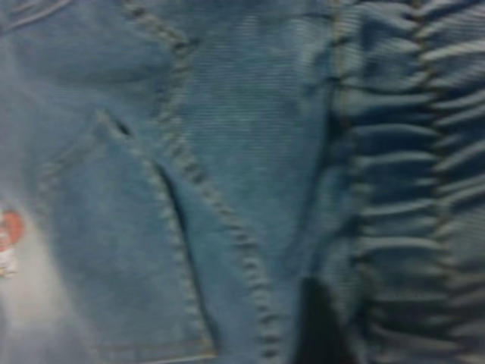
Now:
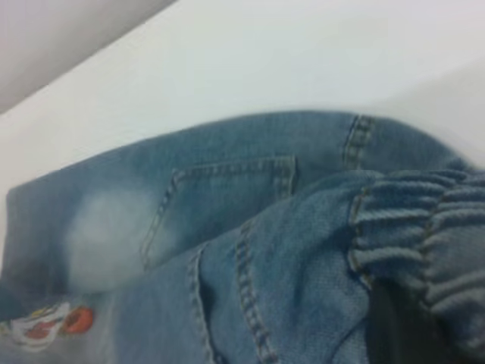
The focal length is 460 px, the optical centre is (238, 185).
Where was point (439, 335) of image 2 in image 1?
on the gripper
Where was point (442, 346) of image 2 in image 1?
on the gripper
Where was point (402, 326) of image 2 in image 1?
on the gripper
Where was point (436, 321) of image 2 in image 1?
on the gripper
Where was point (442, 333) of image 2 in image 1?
on the gripper
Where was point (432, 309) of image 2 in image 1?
on the gripper
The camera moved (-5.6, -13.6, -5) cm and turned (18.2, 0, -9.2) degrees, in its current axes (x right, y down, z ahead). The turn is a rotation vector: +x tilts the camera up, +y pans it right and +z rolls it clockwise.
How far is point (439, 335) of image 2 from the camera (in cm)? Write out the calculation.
Match in image 1: it moves with the camera, so can't triangulate
Depth ≈ 9.7 cm
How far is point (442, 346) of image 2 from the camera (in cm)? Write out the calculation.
Match in image 1: it moves with the camera, so can't triangulate
Depth ≈ 9.3 cm
